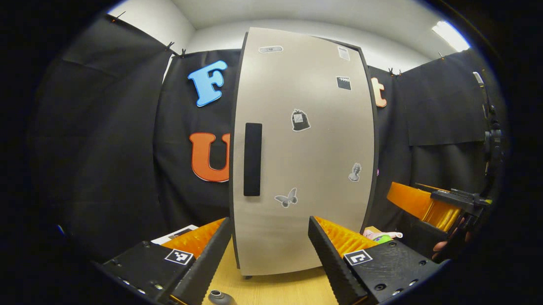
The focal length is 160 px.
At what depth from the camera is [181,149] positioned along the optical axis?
30.35 inches

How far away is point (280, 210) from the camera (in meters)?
0.318

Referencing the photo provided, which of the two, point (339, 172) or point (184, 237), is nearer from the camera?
point (184, 237)

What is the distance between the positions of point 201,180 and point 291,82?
0.705 meters

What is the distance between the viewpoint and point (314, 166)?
324 mm

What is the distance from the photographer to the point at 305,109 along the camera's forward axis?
322 mm

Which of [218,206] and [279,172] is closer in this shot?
[279,172]

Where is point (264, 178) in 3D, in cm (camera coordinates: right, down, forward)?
(-1.4, 5.9, 31.4)

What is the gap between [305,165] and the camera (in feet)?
1.056

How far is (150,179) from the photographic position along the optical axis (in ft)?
2.210

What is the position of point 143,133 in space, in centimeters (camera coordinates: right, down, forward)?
(-67.9, -11.5, 62.9)

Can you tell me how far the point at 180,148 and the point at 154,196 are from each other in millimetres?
358

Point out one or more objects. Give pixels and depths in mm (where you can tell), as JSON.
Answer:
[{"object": "cabinet", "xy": [306, 158], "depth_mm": 322}, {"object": "light wooden table", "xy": [286, 299]}, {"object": "dark vertical handle", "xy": [252, 159], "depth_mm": 306}, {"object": "small grey bottle", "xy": [220, 298]}]

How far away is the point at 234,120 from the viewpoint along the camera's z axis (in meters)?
0.312

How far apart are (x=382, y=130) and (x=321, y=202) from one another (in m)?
0.837

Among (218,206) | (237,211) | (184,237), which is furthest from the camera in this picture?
(218,206)

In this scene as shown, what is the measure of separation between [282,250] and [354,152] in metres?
0.323

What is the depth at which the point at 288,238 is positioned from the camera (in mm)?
320
